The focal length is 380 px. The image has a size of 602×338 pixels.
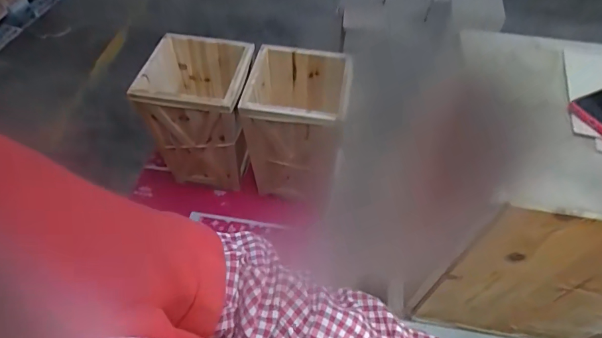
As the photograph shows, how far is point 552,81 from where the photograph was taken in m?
0.48

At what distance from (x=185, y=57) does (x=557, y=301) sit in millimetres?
969

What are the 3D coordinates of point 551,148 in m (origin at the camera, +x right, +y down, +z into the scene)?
(0.304, -0.025, 0.456)

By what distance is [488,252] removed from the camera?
46.5cm

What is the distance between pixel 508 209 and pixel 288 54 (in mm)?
713

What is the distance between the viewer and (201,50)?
978 millimetres

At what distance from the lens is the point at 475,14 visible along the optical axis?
1.58m

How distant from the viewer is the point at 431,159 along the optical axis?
0.83m

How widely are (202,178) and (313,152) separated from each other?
41.1 cm

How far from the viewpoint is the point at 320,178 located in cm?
104.2

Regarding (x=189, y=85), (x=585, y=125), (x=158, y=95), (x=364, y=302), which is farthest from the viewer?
(x=189, y=85)

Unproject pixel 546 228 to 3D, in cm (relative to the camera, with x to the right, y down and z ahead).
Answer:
(26.6, 6.5, 40.7)

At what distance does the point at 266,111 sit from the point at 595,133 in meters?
0.59

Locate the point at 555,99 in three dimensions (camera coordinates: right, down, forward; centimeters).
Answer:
(32.4, -8.8, 47.9)

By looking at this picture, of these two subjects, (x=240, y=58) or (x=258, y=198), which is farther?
(x=258, y=198)

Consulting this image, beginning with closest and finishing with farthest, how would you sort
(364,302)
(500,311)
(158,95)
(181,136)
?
(364,302)
(500,311)
(158,95)
(181,136)

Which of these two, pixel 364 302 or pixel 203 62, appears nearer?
pixel 364 302

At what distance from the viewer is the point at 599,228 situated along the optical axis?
0.39 metres

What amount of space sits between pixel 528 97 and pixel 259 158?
2.261 ft

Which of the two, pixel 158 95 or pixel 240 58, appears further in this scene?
pixel 240 58

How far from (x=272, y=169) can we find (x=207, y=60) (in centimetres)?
34.4

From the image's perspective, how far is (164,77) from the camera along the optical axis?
1105 millimetres

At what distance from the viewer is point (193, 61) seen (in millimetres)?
1030
